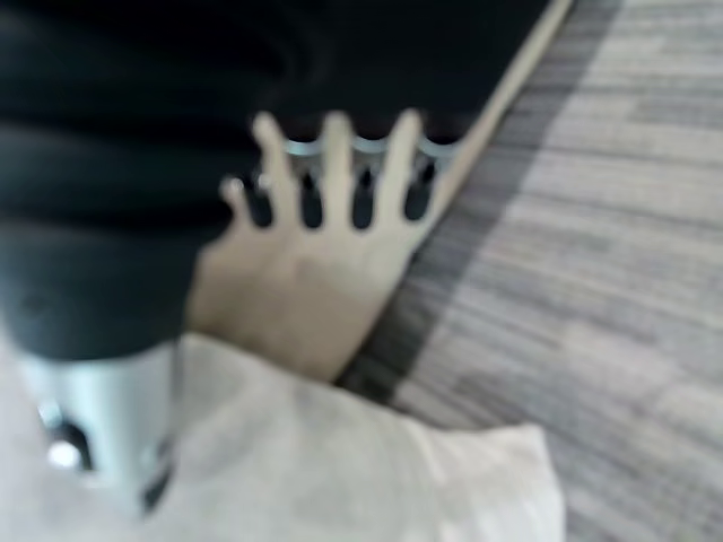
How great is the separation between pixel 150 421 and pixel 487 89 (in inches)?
4.25

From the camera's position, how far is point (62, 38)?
0.126ft

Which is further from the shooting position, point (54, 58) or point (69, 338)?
point (69, 338)

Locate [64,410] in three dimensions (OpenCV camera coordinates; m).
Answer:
(-0.058, 0.025, 0.074)

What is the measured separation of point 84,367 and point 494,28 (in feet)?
0.320

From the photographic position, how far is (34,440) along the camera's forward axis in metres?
0.115

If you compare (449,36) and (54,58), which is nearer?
(54,58)

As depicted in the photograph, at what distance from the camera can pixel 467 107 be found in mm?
83

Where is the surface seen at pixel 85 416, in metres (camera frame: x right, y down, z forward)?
(-0.053, 0.026, 0.074)

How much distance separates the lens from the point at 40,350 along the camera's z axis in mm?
65

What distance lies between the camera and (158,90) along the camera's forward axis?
0.047 meters

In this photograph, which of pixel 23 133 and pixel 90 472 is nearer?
pixel 23 133

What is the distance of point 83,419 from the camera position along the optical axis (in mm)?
74

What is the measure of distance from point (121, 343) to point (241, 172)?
0.039 m

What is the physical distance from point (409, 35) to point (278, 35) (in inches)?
0.92

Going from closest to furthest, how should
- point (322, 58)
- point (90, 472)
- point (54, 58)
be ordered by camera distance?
point (54, 58), point (322, 58), point (90, 472)

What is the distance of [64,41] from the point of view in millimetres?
39

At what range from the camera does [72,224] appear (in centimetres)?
5.1

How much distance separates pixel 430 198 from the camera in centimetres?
13.5

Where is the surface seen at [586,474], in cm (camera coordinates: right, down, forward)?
(12.6, 9.7, 18.5)

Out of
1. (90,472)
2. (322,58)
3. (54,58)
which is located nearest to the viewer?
(54,58)
